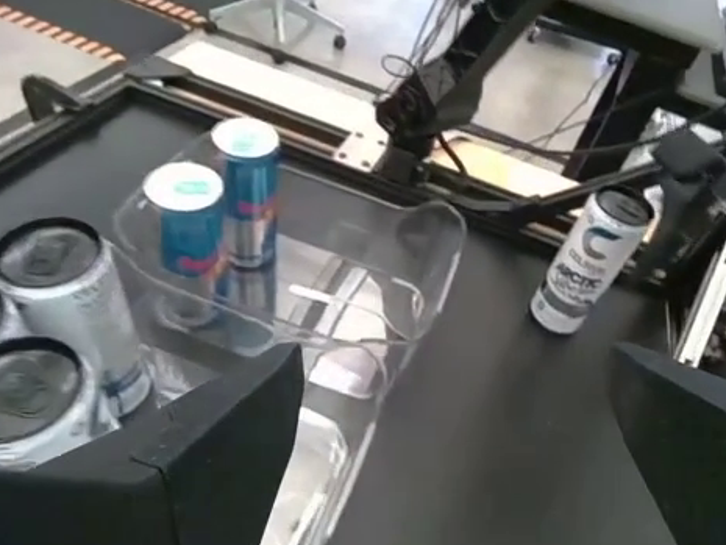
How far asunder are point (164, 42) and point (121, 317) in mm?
2658

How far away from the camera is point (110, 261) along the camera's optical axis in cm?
31.3

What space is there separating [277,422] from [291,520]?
308 mm

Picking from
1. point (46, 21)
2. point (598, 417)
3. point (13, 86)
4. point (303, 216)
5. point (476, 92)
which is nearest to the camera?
point (598, 417)

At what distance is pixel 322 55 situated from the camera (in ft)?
9.060

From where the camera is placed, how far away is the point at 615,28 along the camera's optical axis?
0.969m

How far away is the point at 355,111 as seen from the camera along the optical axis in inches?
28.71

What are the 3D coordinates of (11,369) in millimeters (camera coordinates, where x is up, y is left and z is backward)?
(-45, 160, -247)

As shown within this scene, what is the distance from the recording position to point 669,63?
95.1cm

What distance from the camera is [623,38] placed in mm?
975

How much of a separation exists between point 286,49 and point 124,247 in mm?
2505

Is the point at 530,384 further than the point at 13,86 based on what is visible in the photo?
No

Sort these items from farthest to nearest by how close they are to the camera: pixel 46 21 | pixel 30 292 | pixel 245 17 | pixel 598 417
pixel 245 17, pixel 46 21, pixel 598 417, pixel 30 292

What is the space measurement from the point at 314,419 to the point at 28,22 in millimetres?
2887

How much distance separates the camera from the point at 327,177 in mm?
636

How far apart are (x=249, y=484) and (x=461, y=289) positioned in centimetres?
47.0

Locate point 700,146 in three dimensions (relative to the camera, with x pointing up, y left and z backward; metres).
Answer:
(0.081, -0.215, -0.301)

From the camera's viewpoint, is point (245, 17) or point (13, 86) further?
point (245, 17)

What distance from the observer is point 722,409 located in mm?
68

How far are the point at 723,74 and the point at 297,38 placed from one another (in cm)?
239.6

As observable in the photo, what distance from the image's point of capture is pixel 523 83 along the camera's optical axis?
287.6 cm

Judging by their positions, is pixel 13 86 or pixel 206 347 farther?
pixel 13 86

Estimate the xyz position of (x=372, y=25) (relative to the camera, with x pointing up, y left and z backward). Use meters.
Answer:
(1.508, -0.065, -3.111)
